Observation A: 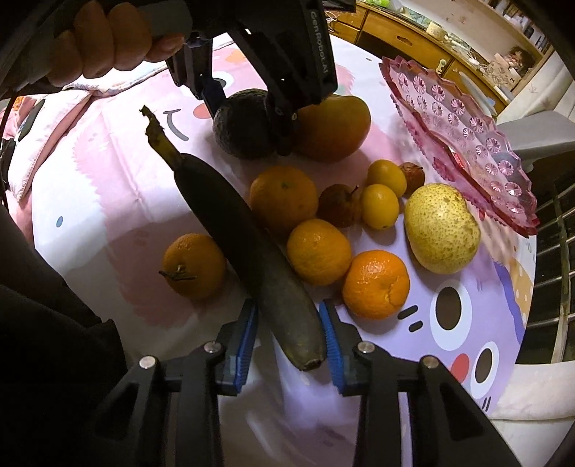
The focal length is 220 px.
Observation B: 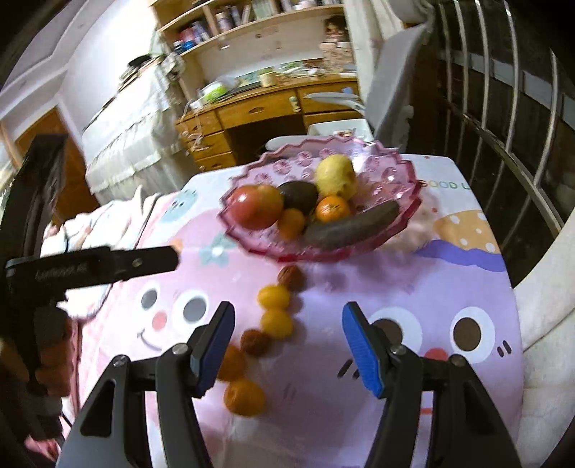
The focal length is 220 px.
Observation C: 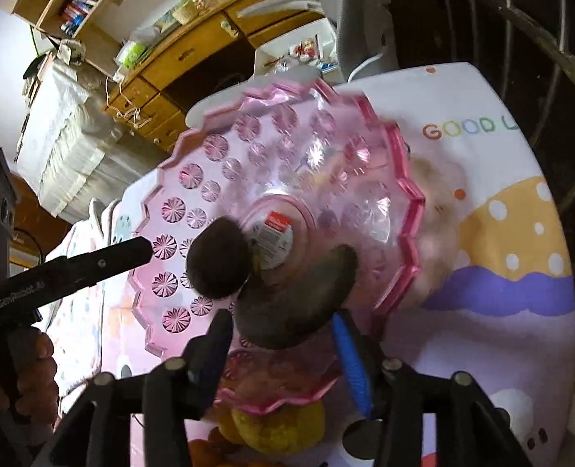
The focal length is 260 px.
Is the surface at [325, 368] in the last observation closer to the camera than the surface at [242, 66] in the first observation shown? Yes.
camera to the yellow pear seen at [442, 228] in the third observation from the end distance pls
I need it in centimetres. 12.6 cm.
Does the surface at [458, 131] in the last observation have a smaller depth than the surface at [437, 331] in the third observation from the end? No.
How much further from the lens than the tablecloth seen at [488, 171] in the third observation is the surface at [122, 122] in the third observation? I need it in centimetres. 90.2 cm.
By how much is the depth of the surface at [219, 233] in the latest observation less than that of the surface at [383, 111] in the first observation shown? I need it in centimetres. 4.6 cm.
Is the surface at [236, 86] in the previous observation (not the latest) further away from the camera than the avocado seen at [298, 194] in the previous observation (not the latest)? Yes.
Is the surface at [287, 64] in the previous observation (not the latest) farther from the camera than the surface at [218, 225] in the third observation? Yes.
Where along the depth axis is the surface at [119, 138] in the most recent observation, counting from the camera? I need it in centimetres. 115.7 cm.
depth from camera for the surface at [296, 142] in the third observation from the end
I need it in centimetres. 17.1 cm.
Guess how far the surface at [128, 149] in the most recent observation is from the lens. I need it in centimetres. 121.8 cm.
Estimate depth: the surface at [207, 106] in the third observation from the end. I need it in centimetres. 15.2 cm.
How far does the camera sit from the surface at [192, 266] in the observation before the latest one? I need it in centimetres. 33.6 cm.
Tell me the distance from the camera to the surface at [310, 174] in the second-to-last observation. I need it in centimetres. 37.2 cm.
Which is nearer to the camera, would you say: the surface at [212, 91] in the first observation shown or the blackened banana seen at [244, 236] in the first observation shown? The blackened banana seen at [244, 236] in the first observation shown.
